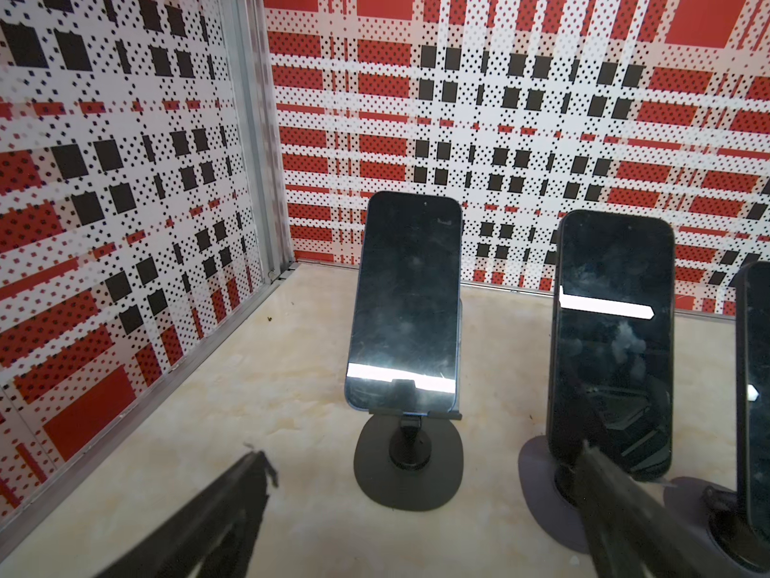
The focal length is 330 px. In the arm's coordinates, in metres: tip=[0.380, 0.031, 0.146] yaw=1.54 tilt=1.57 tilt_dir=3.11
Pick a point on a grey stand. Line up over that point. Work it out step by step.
Grey stand: pixel (557, 516)
Going straight down, the gripper lands: below the picture
Error right in the picture ≈ 0.105 m
Error up in the picture ≈ 0.071 m
Picture right, in the arm's axes = (cos(yaw), sin(yaw)) = (cos(1.54), sin(1.54)) = (0.031, 1.000)
Picture up, in the arm's axes = (-sin(yaw), cos(yaw)) = (-1.000, 0.031)
Move = error right * picture right + error up * picture up = 0.105 * (0.031, 1.000) + 0.071 * (-1.000, 0.031) = (-0.068, 0.107) m
Goal = tip + move = (0.380, 0.031) + (-0.068, 0.107) = (0.312, 0.138) m
Length of the move = sqrt((-0.068)^2 + 0.107^2) = 0.127 m
Lined up before the move (within 0.02 m)? 0.127 >= 0.02, so no
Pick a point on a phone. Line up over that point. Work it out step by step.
Phone: pixel (615, 263)
Going straight down, the gripper lands: below the picture
Error right in the picture ≈ 0.122 m
Error up in the picture ≈ 0.126 m
Picture right, in the arm's axes = (cos(yaw), sin(yaw)) = (cos(1.54), sin(1.54)) = (0.031, 1.000)
Picture up, in the arm's axes = (-sin(yaw), cos(yaw)) = (-1.000, 0.031)
Move = error right * picture right + error up * picture up = 0.122 * (0.031, 1.000) + 0.126 * (-1.000, 0.031) = (-0.122, 0.126) m
Goal = tip + move = (0.380, 0.031) + (-0.122, 0.126) = (0.258, 0.157) m
Length of the move = sqrt((-0.122)^2 + 0.126^2) = 0.175 m
Lined up before the move (within 0.02 m)? 0.175 >= 0.02, so no
